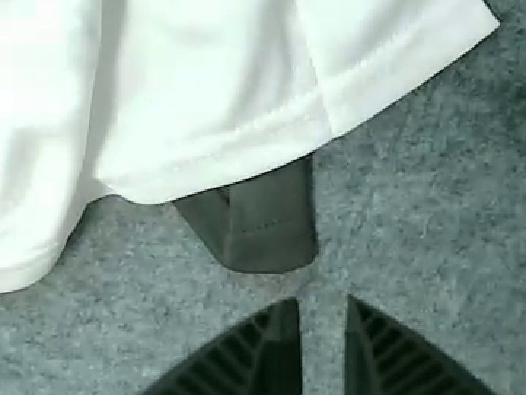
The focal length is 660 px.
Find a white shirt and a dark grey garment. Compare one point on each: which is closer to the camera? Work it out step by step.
White shirt: at (92, 32), depth ≈ 18.5 cm
Dark grey garment: at (257, 223), depth ≈ 22.4 cm
Depths: 18.5 < 22.4
Closer to the camera: white shirt
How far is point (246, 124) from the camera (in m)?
0.208
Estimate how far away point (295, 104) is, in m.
0.210
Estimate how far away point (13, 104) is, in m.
0.192
